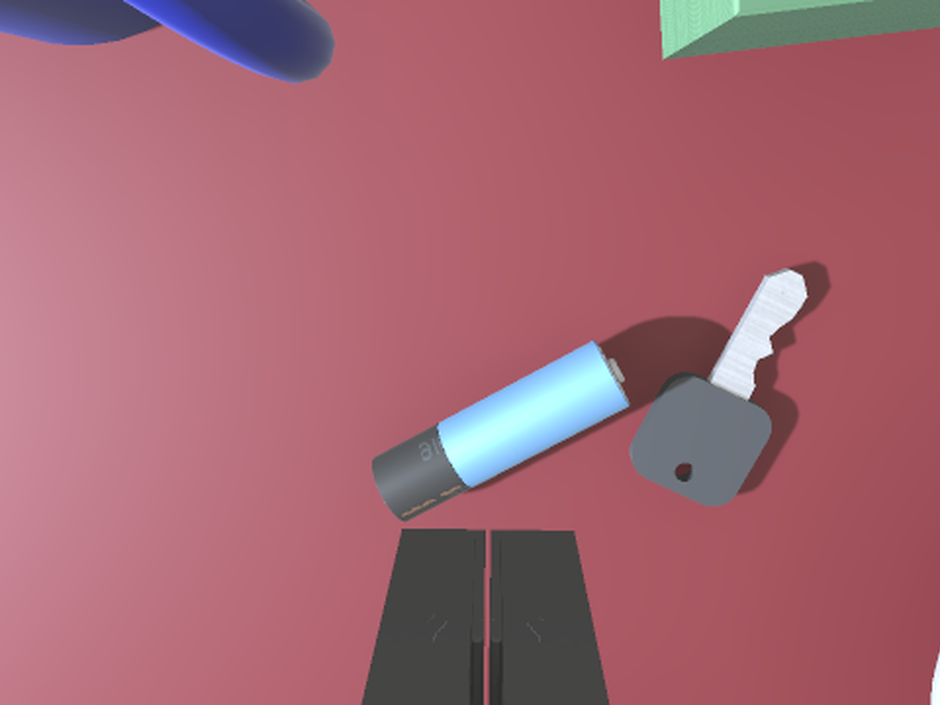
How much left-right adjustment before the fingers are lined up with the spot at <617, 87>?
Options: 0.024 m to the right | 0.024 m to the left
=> 0.024 m to the right
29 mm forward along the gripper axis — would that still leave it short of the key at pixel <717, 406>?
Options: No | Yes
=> Yes
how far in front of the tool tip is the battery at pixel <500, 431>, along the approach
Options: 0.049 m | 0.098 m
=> 0.049 m
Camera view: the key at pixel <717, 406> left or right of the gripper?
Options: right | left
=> right
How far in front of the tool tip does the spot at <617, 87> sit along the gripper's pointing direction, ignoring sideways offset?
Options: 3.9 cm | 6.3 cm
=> 6.3 cm
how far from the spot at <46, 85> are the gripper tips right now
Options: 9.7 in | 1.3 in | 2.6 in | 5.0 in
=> 5.0 in
